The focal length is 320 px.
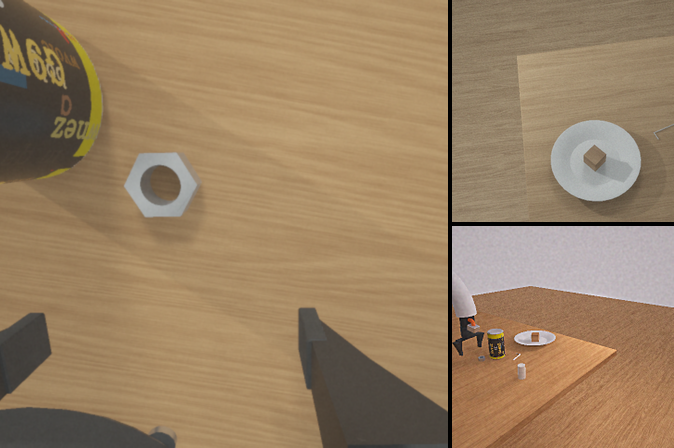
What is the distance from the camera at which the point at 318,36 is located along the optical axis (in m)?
0.13

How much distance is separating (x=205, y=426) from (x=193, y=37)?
0.620 feet

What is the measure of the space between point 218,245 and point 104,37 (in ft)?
0.32

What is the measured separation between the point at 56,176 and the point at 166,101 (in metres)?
0.06

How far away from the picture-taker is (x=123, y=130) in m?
0.14

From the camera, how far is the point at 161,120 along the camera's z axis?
0.464ft

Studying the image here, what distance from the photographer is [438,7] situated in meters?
0.12

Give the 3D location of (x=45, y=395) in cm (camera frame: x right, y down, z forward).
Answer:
(-9.3, 8.9, 17.8)

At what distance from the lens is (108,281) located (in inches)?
6.32

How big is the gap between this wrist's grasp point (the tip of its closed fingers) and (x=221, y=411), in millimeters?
77

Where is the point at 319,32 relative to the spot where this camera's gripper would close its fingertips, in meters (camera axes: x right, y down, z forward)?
(0.058, -0.118, 0.003)

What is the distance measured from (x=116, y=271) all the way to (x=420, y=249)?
14.3 centimetres

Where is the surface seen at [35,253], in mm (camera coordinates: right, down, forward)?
(-88, 14, 160)

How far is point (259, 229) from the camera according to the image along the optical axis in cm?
14.8

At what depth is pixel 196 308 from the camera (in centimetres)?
16.0

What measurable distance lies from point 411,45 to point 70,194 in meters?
0.16

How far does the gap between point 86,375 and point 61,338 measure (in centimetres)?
2.3

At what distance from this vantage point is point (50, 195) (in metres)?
0.15

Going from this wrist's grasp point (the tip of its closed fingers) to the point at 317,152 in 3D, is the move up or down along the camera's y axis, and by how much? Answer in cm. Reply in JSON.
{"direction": "up", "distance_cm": 7.2}

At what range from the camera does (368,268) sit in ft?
0.48

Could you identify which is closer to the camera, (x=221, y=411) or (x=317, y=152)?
(x=317, y=152)

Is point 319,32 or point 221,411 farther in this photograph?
point 221,411

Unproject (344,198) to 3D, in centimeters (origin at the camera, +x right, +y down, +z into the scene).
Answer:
(5.4, -1.2, 14.2)
